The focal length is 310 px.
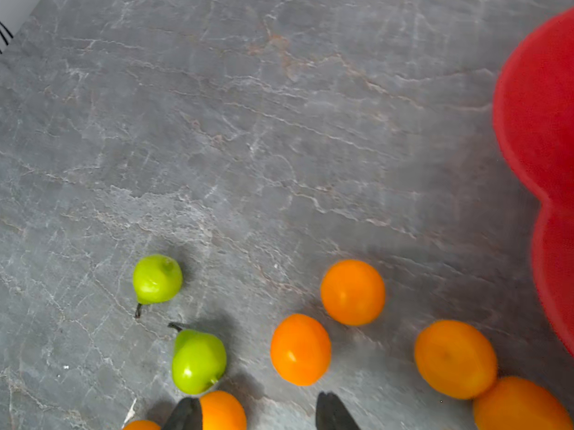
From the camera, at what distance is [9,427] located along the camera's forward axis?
193 mm

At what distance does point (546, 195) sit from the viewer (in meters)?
0.133

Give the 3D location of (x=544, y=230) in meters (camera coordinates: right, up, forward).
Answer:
(0.098, -0.006, 0.130)

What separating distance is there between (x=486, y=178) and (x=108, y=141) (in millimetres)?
266

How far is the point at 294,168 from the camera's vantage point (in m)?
0.210

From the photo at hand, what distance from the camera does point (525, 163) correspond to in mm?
141

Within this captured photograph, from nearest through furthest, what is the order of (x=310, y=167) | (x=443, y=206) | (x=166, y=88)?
(x=443, y=206)
(x=310, y=167)
(x=166, y=88)

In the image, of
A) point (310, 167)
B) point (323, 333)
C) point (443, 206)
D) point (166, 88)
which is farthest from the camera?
point (166, 88)

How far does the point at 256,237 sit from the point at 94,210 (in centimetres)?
13.4

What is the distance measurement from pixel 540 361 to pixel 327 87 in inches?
7.33

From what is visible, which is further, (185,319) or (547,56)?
(185,319)

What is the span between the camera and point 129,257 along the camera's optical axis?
213 millimetres

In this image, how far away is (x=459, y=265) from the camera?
0.583 feet

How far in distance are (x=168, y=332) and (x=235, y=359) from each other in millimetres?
49

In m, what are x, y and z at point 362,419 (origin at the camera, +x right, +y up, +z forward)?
(0.039, -0.102, 0.165)

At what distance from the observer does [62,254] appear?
0.734 feet

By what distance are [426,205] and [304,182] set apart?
7.3 centimetres

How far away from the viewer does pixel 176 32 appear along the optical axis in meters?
0.260

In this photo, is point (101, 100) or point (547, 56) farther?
point (101, 100)

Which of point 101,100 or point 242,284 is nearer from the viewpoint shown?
point 242,284

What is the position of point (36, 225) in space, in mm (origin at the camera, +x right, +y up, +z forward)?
(-205, -8, 235)

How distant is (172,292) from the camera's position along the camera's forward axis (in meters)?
0.182

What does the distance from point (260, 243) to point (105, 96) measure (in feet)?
0.611
